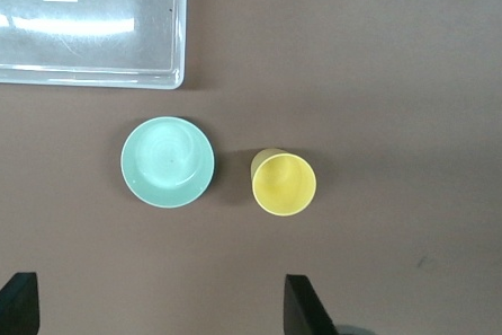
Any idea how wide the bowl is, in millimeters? 124mm
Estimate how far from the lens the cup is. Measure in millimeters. 576mm
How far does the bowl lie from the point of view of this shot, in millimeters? 601mm
